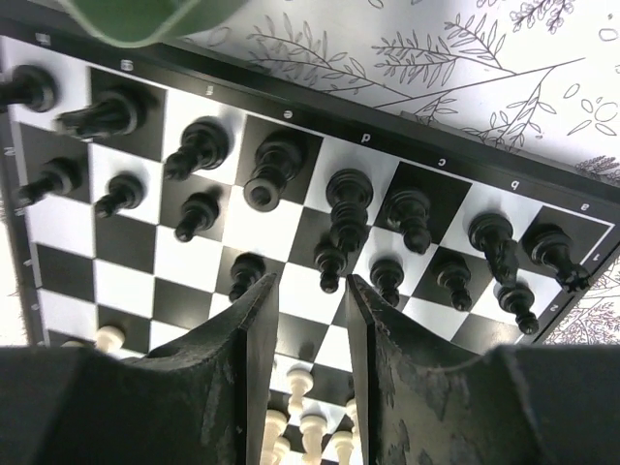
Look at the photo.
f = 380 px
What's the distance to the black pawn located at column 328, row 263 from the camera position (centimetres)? About 17.0 centimetres.
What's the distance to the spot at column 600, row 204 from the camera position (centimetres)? About 15.4 centimetres.
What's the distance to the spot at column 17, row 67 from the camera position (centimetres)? About 14.3 centimetres.
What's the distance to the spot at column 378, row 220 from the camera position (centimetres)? About 16.6 centimetres.
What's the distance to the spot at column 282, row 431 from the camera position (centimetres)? About 24.3 centimetres.
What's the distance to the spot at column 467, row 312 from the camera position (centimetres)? About 18.9 centimetres.
